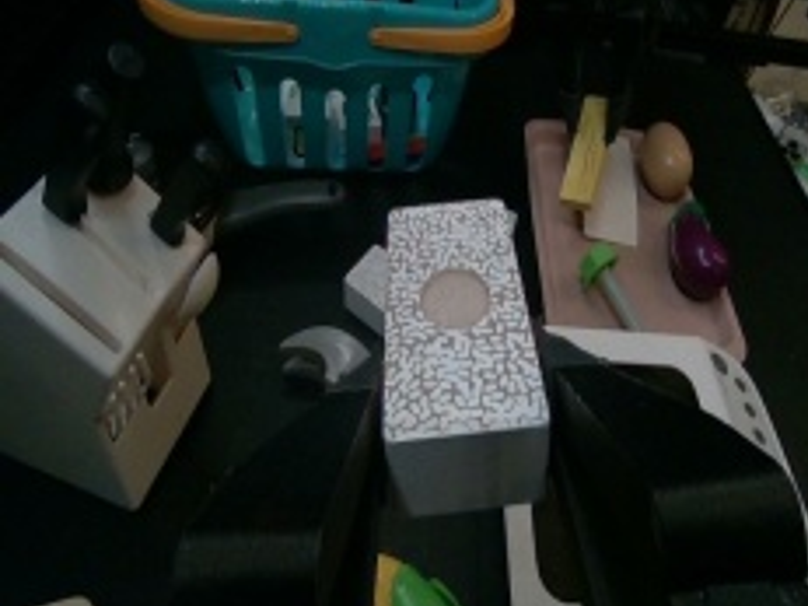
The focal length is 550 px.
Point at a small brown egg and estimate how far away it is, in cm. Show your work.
Location: (666, 159)
Edge pixels: (638, 162), (690, 162)
Size in pixels = 690 - 638 = 52 px
Real size ≈ 4.5 cm
Distance = focal length × real size / size in pixels = 550 × 4.5 / 52 = 47.6 cm
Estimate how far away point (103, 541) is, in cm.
29.2
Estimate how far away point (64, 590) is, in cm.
27.7
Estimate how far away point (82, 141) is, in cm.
21.4
